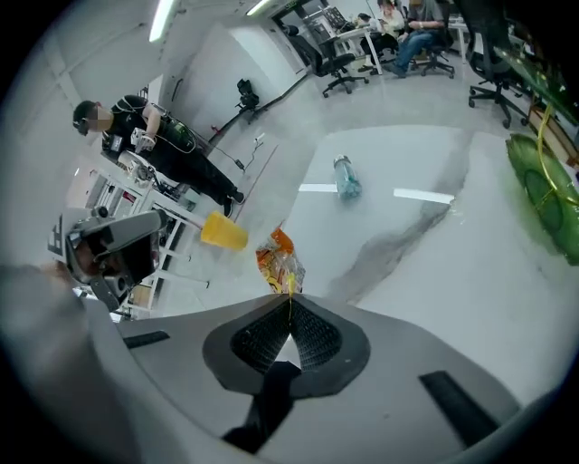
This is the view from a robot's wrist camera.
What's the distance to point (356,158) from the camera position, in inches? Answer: About 9.9 inches.
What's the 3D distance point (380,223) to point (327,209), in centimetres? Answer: About 9.1 centimetres.
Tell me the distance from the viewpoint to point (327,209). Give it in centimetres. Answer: About 24.0 centimetres.
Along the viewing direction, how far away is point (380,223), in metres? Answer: About 0.183 metres.
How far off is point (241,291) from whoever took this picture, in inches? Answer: About 34.3 inches.
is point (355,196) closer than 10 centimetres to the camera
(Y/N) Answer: N.
